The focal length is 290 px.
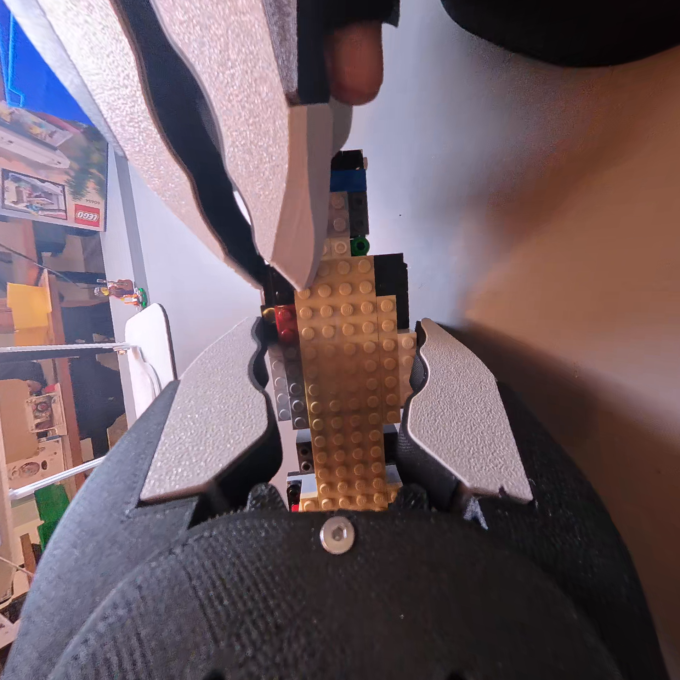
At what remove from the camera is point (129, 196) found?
397mm

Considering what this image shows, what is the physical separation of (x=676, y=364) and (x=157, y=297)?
1.446ft

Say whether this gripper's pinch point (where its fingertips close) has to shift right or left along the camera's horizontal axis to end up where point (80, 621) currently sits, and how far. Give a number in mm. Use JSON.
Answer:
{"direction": "left", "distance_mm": 39}

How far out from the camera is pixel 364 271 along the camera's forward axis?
0.111 m

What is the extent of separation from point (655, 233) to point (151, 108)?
6.13 inches

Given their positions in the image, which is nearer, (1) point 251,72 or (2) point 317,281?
(1) point 251,72

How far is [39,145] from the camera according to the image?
38.8 centimetres

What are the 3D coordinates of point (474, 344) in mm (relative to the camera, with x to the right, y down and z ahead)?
(61, 2, 130)

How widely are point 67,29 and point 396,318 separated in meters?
0.123

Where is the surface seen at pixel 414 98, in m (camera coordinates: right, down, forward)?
(0.036, -0.117, 0.138)

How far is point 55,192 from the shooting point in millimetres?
420

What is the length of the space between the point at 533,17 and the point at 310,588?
17.3cm

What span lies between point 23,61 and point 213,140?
1.274 ft

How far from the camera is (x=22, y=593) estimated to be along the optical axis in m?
0.897

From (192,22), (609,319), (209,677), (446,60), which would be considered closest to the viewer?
(209,677)

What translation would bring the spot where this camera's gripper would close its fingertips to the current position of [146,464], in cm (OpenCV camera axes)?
(-4.4, 3.7, -7.9)

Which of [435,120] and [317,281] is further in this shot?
[435,120]

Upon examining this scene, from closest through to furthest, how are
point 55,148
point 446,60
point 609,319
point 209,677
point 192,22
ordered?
point 209,677, point 192,22, point 609,319, point 446,60, point 55,148

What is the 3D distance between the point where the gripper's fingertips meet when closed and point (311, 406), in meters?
0.046

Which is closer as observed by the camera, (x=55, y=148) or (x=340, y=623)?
(x=340, y=623)

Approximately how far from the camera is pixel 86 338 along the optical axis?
4.540ft

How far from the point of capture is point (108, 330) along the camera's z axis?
1535 millimetres

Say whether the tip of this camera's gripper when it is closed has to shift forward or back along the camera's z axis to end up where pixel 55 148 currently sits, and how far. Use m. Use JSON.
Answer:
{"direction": "forward", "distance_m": 0.255}

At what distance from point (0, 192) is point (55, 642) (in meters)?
0.593

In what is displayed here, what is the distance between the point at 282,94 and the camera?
60 millimetres

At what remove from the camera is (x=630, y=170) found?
9.5 cm

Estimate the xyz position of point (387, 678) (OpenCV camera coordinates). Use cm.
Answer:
(0.6, 4.3, 3.6)
